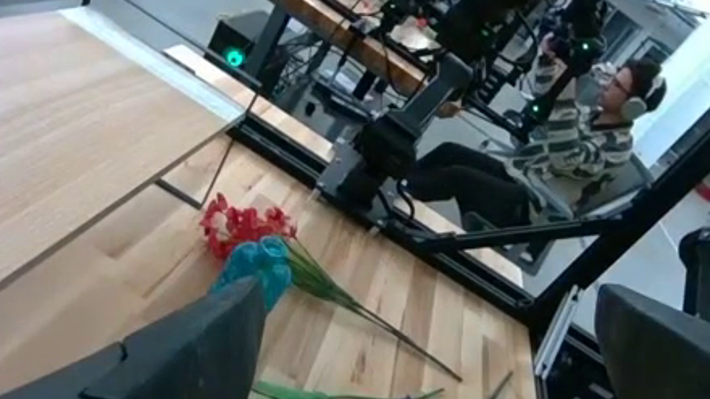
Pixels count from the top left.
Query: How far from the camera would you say the surface at column 54, row 133 is?
Result: About 15.5 inches from the camera.
Query: Is the surface at column 572, row 312 nearer than 80 inches to the camera or not?
Result: yes
Query: Along the viewing direction, how far away is the surface at column 215, row 348?
Result: The surface at column 215, row 348 sits about 3.3 inches away.
Query: Find the distance between the surface at column 634, row 340 and the camera.
Result: 3.5 inches.
